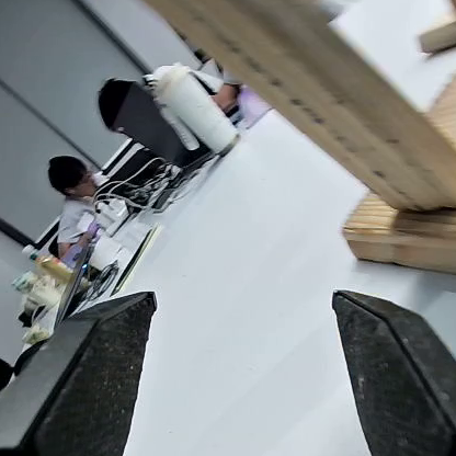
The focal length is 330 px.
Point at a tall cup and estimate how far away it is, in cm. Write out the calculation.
Pixel: (178, 90)
Endpoints: (185, 123), (211, 97)
Apparent size = sqrt((211 - 185)^2 + (123 - 97)^2) = 37 px
Actual size ≈ 7.5 cm
Depth = focal length * actual size / apparent size = 330 * 7.5 / 37 = 66.9 cm
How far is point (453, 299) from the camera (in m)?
0.150
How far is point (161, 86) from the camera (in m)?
0.654
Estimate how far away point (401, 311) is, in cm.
7.5
